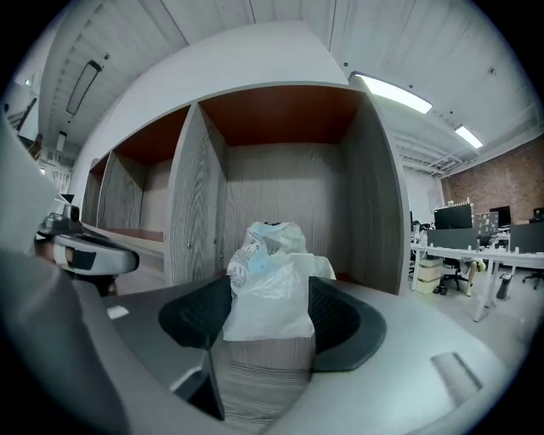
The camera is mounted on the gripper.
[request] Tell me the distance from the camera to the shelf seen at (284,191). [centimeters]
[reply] 24 cm
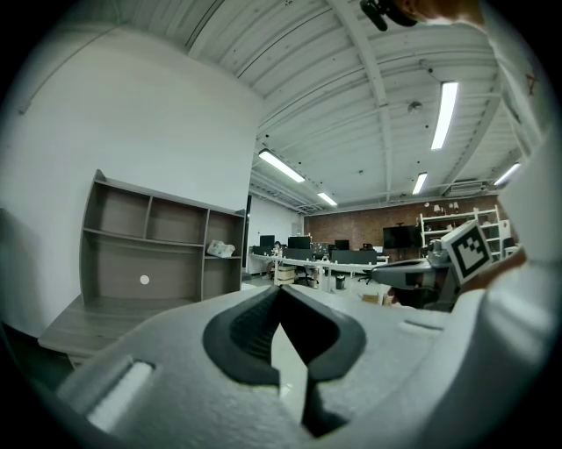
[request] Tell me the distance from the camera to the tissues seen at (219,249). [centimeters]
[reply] 73 cm
